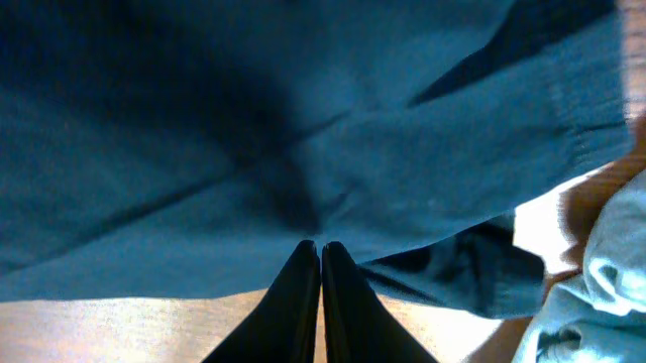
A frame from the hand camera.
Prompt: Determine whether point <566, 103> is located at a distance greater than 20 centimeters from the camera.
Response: No.

